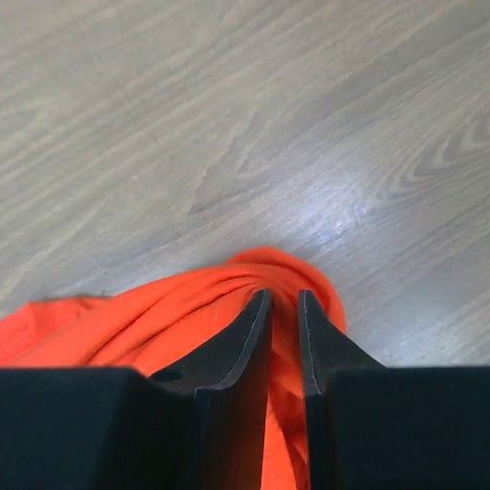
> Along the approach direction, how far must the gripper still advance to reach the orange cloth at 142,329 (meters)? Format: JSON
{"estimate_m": 0.034}
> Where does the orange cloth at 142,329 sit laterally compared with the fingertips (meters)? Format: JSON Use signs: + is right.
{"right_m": -0.087}
